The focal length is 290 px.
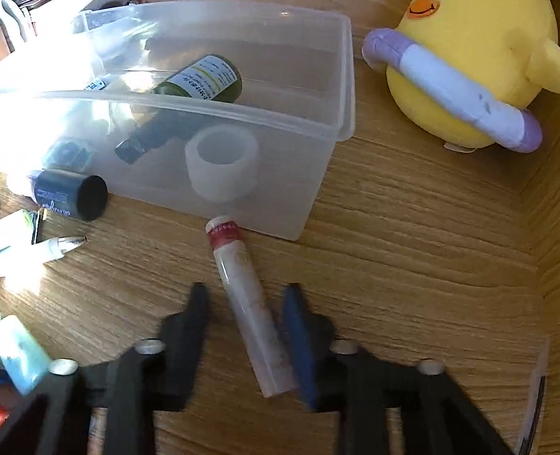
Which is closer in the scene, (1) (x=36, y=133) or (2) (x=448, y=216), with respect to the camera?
(1) (x=36, y=133)

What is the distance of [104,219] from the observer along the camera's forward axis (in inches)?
5.66

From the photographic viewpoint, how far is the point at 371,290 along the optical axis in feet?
0.450

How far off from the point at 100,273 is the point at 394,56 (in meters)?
0.211

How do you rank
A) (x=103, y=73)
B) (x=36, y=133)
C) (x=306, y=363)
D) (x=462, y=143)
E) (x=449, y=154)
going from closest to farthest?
(x=306, y=363) → (x=36, y=133) → (x=462, y=143) → (x=449, y=154) → (x=103, y=73)

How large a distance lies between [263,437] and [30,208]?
193mm

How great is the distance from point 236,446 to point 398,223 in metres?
0.142

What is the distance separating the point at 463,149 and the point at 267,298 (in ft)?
0.652

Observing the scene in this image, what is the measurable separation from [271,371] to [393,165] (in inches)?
6.09

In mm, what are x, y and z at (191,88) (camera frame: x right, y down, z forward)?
(-49, -80, 148)

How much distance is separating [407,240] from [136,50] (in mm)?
280

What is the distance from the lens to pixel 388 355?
119 millimetres

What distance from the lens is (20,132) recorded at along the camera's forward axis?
116 mm

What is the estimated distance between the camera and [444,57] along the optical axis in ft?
0.450

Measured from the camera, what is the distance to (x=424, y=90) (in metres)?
0.144

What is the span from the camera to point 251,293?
124 mm

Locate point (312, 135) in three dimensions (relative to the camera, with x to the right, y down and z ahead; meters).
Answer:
(0.010, -0.028, 0.087)

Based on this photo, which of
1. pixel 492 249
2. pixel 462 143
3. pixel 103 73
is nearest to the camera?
pixel 492 249

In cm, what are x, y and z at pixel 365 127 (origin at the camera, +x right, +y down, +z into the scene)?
(6.8, -7.6, 21.1)

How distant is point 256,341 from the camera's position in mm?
114

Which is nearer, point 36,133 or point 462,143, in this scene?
point 36,133

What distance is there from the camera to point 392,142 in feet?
0.674

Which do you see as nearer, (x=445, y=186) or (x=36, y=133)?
(x=36, y=133)
